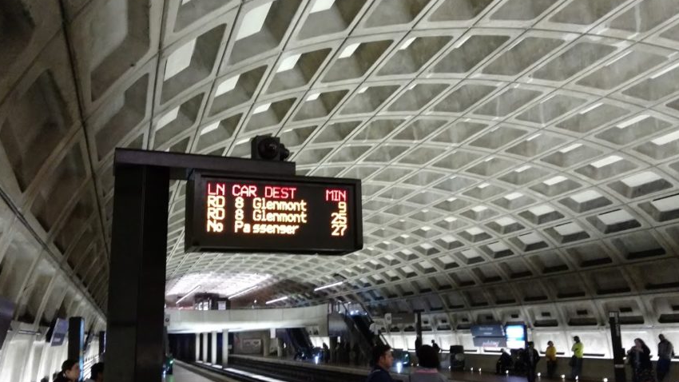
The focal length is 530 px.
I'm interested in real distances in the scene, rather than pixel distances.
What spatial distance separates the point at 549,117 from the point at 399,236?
50.0ft

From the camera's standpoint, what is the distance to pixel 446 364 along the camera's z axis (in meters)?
31.7

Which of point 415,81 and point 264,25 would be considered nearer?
point 264,25

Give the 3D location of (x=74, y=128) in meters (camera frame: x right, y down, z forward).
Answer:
(-3.80, -0.90, 7.49)

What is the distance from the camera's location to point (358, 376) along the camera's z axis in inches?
1074

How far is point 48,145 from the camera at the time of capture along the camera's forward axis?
7.47 meters

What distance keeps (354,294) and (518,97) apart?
3333 centimetres

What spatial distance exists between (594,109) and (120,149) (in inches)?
568

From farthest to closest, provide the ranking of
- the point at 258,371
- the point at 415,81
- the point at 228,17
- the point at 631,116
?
the point at 258,371 → the point at 631,116 → the point at 415,81 → the point at 228,17

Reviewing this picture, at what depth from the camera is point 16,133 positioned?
6.78 metres

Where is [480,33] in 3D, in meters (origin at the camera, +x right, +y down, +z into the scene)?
(2.84, -3.19, 10.99)

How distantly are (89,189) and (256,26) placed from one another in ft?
15.8

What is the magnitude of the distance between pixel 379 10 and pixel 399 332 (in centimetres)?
3648

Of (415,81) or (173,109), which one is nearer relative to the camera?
(173,109)

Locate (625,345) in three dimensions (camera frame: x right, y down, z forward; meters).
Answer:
(13.36, 7.25, 25.32)

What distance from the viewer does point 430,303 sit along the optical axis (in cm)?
3698

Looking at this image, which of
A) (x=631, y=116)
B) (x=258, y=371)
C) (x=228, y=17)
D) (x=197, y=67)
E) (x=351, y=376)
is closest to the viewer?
(x=228, y=17)

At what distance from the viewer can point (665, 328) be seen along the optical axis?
22811 millimetres

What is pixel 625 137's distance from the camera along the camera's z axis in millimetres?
17088

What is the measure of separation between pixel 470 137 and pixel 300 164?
5.43m

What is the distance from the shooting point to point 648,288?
23.3 meters

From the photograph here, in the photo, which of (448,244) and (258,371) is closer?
(448,244)

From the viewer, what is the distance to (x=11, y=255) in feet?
30.1
